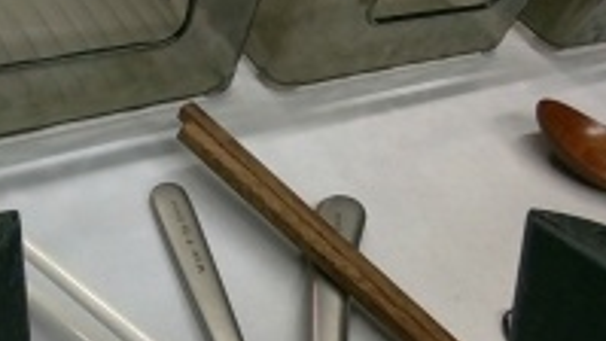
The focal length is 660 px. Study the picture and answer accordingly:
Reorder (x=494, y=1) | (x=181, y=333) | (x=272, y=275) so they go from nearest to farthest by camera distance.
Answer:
(x=181, y=333) → (x=272, y=275) → (x=494, y=1)

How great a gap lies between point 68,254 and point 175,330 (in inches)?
1.58

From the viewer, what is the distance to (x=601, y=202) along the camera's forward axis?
30.1cm

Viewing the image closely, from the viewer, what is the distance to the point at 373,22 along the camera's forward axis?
278 mm

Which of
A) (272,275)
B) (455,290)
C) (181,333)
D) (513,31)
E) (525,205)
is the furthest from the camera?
(513,31)

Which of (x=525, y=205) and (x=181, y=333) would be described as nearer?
(x=181, y=333)

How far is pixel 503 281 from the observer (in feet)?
0.811

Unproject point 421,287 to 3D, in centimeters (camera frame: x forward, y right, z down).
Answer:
(23.2, 4.0, 4.0)

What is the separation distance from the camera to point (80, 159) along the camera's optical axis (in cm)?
21.8

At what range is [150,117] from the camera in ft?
0.796

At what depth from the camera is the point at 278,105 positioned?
0.273 meters

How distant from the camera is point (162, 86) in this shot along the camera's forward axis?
24.0 cm

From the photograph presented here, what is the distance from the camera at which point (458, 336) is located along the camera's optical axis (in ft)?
0.727

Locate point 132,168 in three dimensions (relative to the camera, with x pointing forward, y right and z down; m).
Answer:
(0.223, -0.059, 0.000)

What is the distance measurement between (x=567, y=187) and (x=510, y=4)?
3.66 inches

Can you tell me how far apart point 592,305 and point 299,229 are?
5.16 inches

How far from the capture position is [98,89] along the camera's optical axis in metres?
0.220

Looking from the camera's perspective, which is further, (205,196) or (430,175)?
(430,175)

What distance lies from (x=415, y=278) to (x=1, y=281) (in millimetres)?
172

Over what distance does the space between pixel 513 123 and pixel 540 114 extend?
21mm

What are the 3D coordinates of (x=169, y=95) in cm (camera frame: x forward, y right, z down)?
(24.6, -5.1, -2.8)

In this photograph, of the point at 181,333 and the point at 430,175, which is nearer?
the point at 181,333

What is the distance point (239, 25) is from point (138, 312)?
0.111 metres
